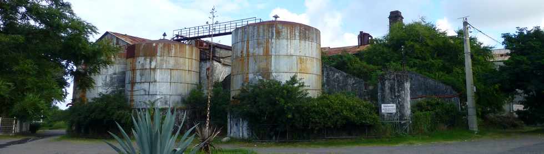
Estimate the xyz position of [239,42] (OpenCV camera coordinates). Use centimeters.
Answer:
(-172, -184, 2262)

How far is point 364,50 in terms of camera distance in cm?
3550

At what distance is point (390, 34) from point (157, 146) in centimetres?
2849

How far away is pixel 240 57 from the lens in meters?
22.3

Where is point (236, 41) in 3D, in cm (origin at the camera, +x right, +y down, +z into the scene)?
(-189, -189, 2288)

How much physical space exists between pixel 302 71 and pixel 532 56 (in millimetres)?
10965

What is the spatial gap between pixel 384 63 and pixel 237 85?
43.0ft

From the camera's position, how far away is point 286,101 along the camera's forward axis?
63.4 ft

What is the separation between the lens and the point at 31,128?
44875 millimetres

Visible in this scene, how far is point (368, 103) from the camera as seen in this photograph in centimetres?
2006

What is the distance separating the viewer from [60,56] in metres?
8.18

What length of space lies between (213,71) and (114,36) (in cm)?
973

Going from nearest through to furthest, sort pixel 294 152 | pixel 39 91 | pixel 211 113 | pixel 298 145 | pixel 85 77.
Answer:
pixel 39 91 → pixel 85 77 → pixel 294 152 → pixel 298 145 → pixel 211 113

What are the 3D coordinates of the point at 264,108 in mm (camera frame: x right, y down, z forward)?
(-343, 1461, 19500)

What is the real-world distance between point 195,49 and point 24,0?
21886mm

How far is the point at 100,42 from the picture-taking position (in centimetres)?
862

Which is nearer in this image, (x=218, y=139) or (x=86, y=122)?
(x=218, y=139)

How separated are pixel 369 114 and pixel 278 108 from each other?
4.11 metres

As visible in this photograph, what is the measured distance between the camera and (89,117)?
26750 mm

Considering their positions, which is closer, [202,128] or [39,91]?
[39,91]

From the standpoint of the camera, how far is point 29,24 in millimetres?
7957

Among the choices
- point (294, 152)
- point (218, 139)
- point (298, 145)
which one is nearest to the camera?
point (294, 152)

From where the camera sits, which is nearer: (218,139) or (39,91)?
(39,91)
